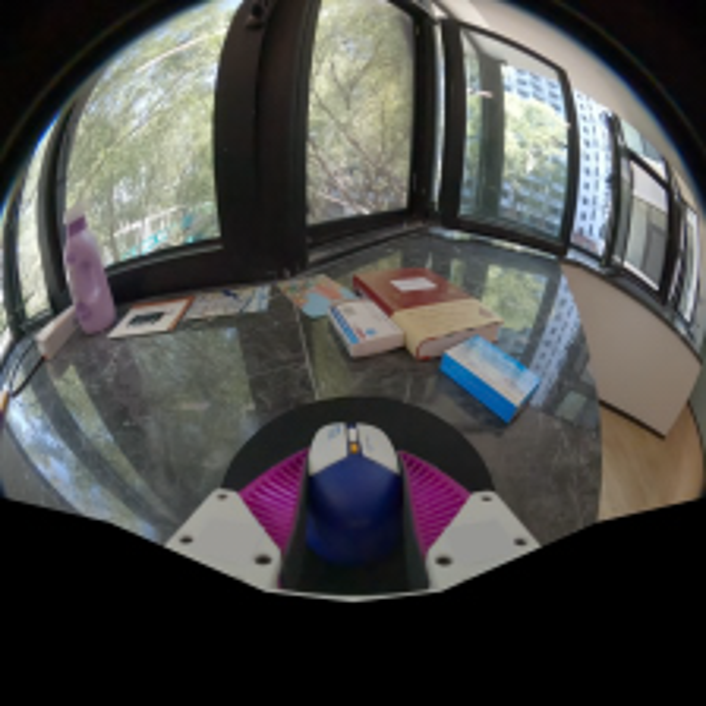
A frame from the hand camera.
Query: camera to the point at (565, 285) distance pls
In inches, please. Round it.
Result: roughly 25 in
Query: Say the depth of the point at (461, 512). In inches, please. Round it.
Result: roughly 3 in
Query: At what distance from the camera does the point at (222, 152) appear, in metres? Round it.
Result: roughly 0.32 m
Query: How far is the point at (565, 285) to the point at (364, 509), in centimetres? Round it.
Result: roughly 88 cm
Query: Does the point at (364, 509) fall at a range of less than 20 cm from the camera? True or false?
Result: true
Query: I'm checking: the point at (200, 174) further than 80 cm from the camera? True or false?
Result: false
